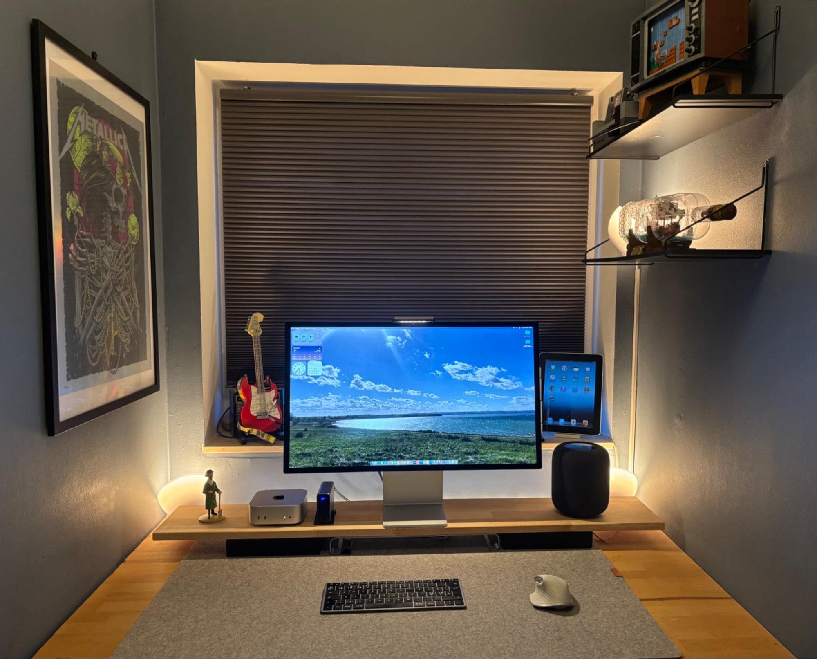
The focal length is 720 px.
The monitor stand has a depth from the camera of 5.9 ft.
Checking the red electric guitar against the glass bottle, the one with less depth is the glass bottle.
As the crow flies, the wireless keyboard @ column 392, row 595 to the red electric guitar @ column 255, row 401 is 2.4 ft.
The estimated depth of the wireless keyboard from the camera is 4.9 ft.
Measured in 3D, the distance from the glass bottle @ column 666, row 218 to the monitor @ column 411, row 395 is 2.3 ft.
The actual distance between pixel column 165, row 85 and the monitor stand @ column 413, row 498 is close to 4.2 ft.
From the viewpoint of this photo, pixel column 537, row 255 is 7.2 ft away.
